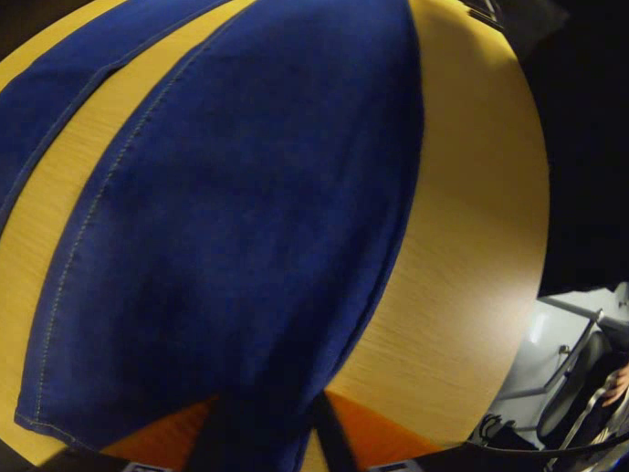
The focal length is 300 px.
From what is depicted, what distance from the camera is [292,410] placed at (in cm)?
10.7

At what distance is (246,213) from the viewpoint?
0.126 m

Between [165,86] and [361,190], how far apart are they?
0.128m

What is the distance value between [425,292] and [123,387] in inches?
6.06

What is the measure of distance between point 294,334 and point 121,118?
15.8cm

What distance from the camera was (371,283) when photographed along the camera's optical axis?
12.9 centimetres

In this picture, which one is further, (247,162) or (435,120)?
(435,120)

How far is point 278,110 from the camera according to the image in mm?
140

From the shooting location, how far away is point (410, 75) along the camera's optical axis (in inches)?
6.57

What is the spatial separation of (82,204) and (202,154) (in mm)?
68

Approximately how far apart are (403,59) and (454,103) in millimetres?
50

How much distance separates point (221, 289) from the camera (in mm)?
116

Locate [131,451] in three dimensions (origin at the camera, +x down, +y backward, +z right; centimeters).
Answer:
(7.5, -5.4, -5.4)

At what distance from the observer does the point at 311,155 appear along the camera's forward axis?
137mm

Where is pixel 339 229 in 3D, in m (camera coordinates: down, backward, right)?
(-0.003, -0.132, 0.011)

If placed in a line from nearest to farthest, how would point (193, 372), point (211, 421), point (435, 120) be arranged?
point (211, 421)
point (193, 372)
point (435, 120)

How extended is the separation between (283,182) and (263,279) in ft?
0.165

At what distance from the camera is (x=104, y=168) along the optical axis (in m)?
0.119

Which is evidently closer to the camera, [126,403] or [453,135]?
[126,403]

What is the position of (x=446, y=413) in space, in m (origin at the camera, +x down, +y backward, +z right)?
(0.110, -0.127, 0.081)

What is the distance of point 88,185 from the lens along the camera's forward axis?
0.380 ft

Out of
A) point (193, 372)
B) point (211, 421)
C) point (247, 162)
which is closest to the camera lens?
point (211, 421)

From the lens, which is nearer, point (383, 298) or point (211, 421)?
point (211, 421)
